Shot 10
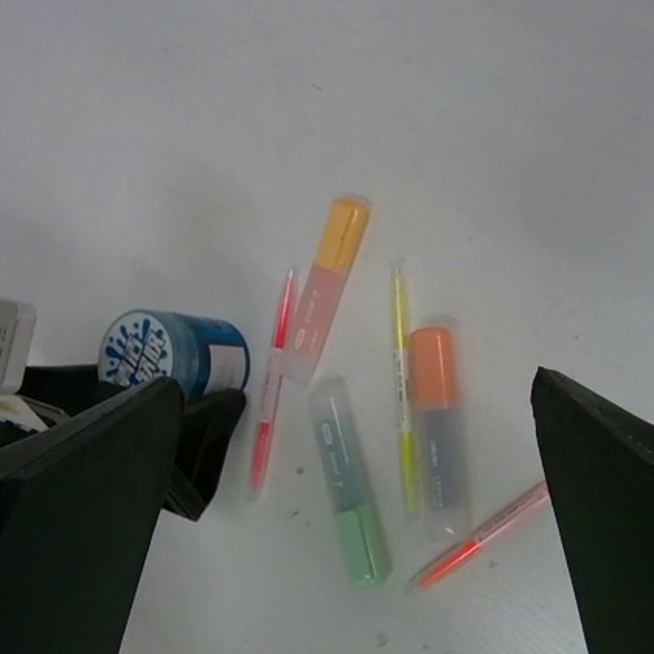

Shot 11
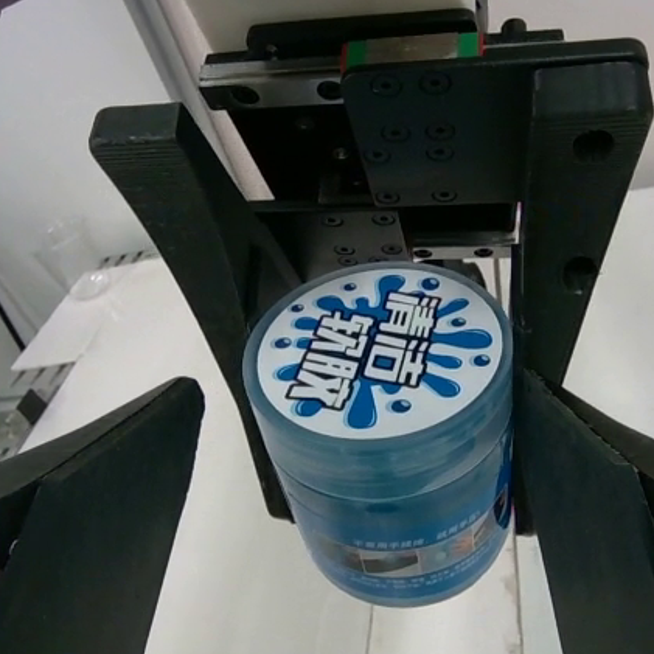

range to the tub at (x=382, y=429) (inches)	5
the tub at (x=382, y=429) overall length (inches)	4
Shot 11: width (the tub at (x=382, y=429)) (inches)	2
